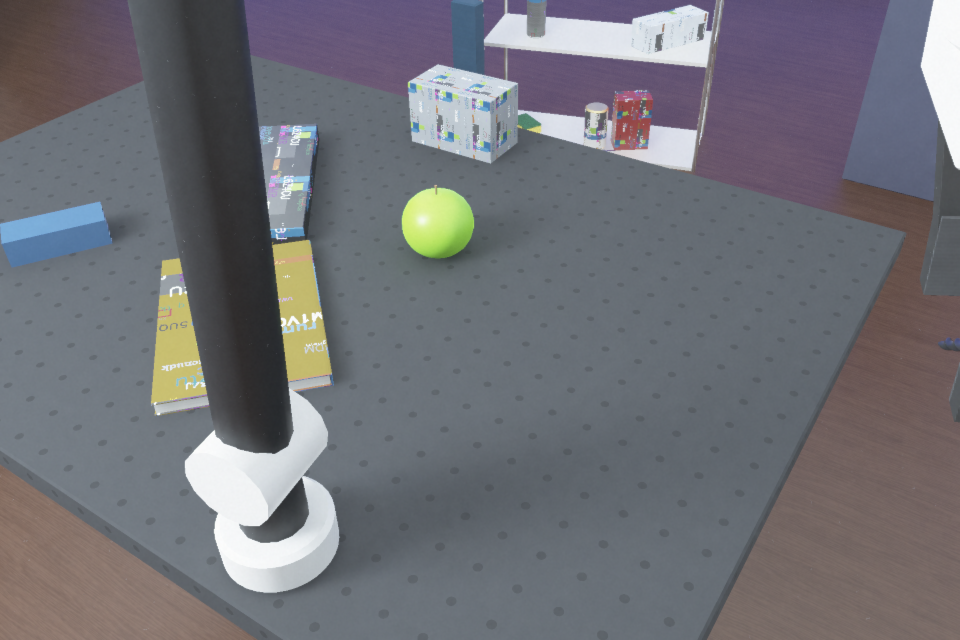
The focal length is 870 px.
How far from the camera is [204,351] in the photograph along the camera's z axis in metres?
0.485

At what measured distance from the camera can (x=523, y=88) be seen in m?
2.928

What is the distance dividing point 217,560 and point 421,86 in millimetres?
652

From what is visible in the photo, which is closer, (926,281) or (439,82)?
(926,281)

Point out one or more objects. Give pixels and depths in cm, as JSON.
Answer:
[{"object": "box", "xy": [464, 112], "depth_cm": 105.4}]

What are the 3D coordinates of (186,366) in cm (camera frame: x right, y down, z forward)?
(-25.8, 4.1, 76.5)

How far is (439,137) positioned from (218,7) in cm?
74.4

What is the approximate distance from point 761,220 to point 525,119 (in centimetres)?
177.0

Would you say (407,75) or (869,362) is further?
(407,75)

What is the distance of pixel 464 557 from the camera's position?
2.025ft

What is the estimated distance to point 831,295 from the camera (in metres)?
0.852

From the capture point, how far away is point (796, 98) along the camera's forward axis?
2828 mm

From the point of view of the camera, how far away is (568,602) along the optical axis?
23.11 inches

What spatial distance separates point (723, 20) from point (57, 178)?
2.937 m

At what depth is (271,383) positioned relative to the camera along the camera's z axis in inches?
19.91

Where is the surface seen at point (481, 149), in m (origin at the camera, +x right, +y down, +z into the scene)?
(0.002, -0.210, 1.071)

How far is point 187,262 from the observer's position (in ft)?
1.458

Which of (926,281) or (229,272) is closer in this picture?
(926,281)
